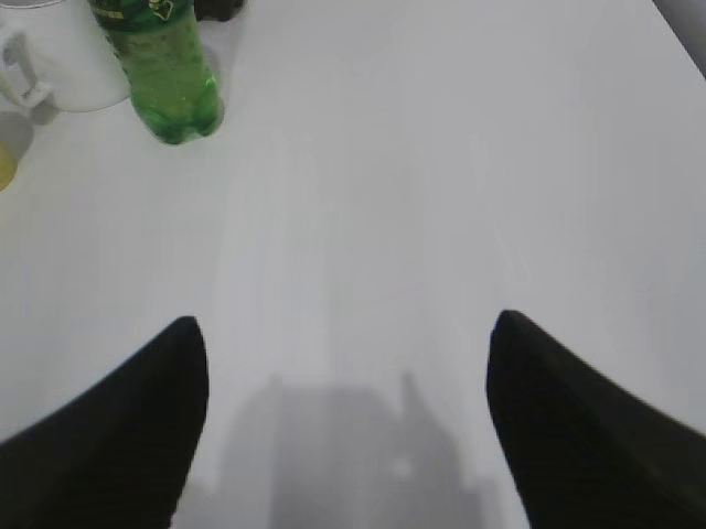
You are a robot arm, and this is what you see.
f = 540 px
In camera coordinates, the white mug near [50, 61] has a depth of 14.1 inches.
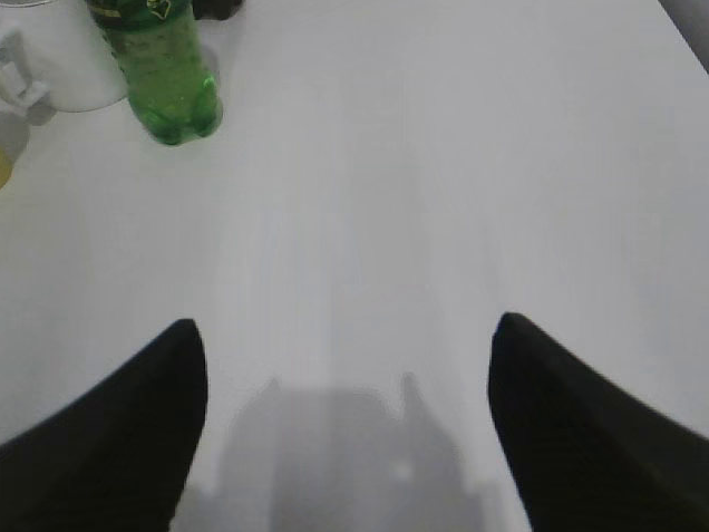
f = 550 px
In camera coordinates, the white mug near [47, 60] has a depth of 13.9 inches.
